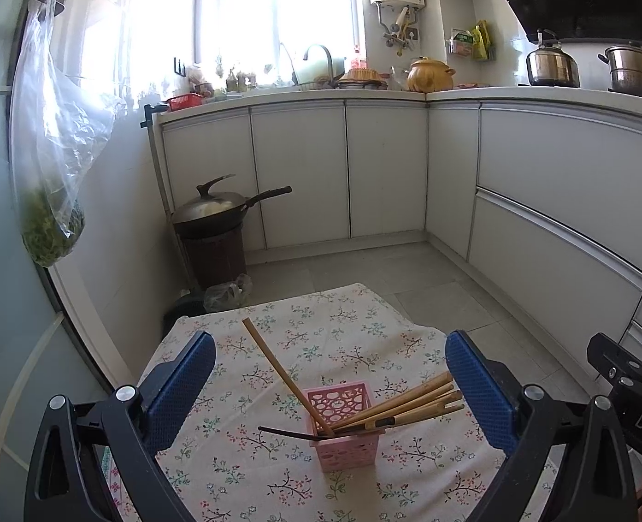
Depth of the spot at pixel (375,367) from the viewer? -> 45.1 cm
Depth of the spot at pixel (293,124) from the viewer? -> 109.7 cm
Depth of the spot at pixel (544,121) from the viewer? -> 52.9 cm
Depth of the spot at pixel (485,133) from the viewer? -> 80.4 cm
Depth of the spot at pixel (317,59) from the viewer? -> 127.4 cm
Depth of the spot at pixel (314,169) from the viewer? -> 119.9 cm
